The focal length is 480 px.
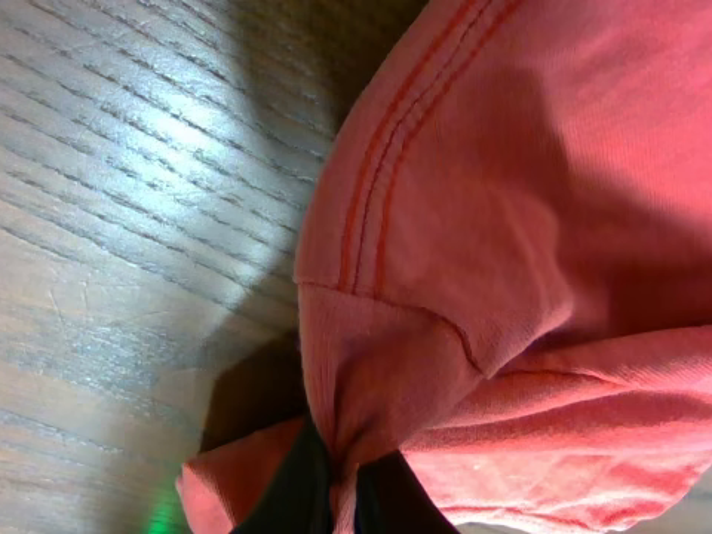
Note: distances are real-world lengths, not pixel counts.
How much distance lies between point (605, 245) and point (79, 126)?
132mm

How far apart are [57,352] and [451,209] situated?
0.119 metres

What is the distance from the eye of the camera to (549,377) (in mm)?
145

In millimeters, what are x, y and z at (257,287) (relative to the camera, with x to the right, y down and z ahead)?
(-27, 5, 130)

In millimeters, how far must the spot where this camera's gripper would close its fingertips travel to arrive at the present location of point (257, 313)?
51

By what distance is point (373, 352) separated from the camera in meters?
0.107

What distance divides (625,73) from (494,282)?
0.054 m

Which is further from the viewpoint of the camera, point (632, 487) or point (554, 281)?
point (632, 487)

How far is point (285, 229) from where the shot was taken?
120 mm

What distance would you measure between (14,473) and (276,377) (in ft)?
0.358

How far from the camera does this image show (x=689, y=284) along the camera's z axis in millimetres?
142

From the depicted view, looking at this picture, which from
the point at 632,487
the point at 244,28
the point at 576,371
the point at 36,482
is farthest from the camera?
the point at 632,487

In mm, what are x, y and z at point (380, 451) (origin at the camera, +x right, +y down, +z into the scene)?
(4, 28, 74)

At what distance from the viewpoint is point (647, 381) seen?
15.0 cm

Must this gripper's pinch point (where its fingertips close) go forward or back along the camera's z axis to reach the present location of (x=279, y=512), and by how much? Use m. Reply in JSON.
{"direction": "back", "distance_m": 0.037}

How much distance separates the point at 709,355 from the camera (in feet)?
0.490

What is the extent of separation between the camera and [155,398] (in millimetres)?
152

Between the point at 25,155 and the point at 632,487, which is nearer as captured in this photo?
the point at 25,155

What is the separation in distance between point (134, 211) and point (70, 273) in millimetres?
27

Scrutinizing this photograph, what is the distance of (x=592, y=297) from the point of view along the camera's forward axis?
139 millimetres

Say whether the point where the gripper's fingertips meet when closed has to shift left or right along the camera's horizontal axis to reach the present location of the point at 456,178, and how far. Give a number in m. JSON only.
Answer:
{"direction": "right", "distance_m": 0.027}

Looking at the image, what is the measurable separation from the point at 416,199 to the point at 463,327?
3.4cm

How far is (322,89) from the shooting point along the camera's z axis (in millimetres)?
101

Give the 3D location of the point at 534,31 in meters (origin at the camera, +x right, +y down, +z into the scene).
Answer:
(0.036, -0.047, 0.097)

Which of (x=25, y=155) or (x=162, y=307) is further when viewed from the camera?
(x=162, y=307)

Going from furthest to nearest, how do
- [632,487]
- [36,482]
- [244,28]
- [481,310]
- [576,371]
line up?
[632,487] > [36,482] > [576,371] > [481,310] > [244,28]

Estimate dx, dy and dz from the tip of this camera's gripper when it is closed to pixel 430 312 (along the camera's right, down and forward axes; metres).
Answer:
(0.022, -0.023, 0.022)
